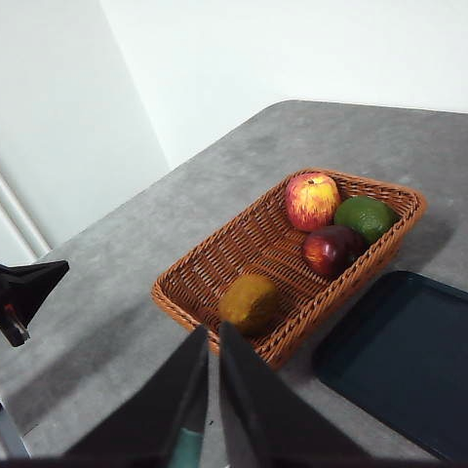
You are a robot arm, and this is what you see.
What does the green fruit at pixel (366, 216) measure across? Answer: 6.3 cm
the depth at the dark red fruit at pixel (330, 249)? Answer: 47.2 cm
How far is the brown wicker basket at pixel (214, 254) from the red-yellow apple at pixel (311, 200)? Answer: 13.9 cm
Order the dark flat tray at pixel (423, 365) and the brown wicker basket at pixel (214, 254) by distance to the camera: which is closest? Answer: the dark flat tray
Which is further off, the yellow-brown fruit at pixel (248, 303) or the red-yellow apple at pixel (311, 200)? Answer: the red-yellow apple
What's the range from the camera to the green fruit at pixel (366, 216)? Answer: 49.1 cm
